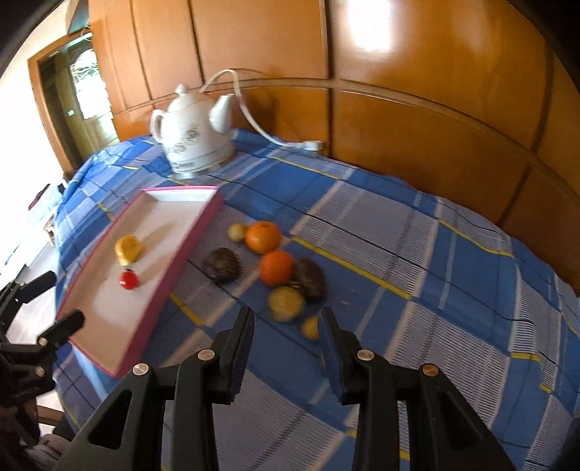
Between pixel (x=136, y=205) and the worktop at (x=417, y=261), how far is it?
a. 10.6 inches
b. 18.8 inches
b.
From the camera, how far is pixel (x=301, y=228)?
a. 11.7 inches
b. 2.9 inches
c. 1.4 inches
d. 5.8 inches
a.
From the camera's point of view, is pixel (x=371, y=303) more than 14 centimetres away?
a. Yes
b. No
a.
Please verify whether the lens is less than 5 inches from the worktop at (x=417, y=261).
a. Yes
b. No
b.
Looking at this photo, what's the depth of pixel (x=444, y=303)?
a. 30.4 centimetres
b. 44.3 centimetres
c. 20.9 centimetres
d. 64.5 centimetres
c.
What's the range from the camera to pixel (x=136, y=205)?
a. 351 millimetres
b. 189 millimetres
a.
